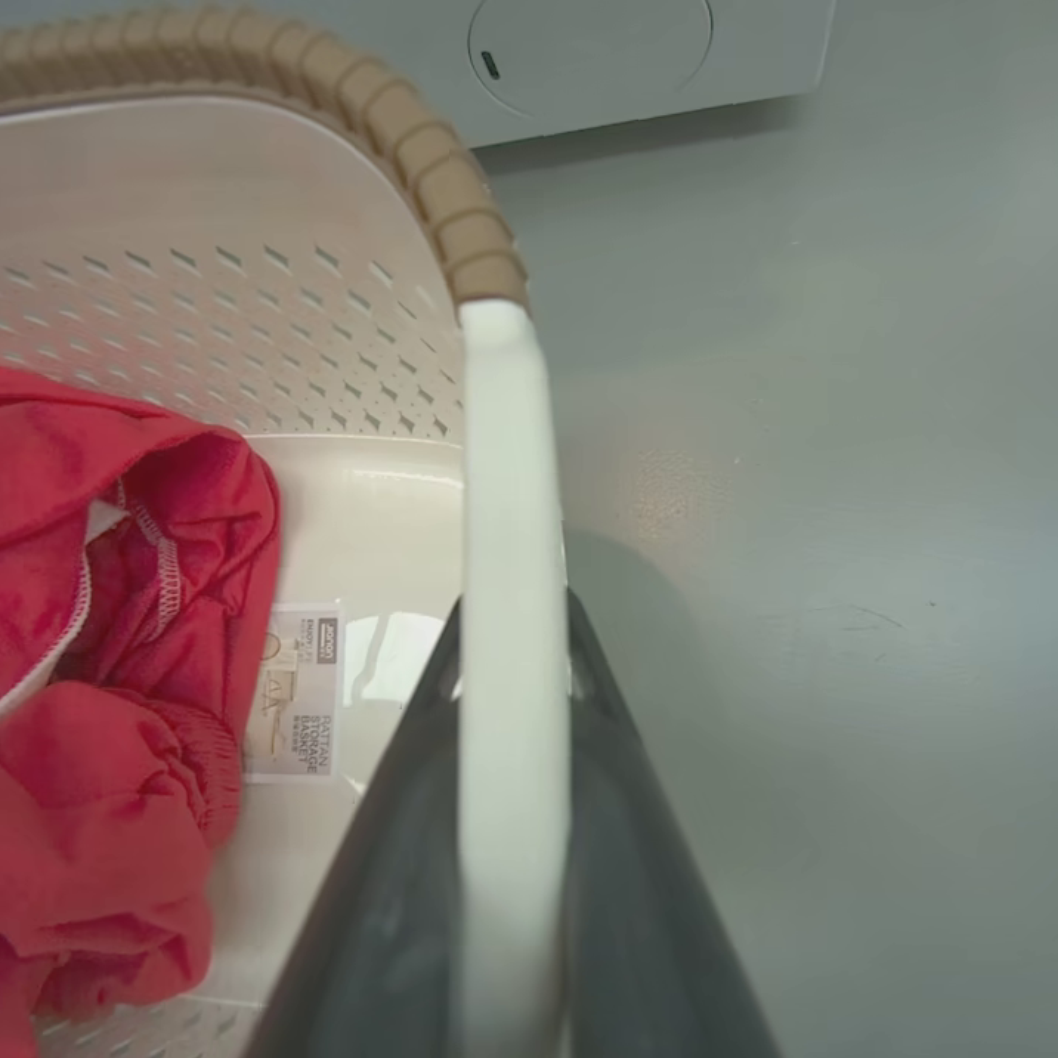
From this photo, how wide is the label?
Just about 1.0 inches.
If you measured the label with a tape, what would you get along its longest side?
2.0 inches or so.
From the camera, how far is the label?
I'd say 8.6 inches.
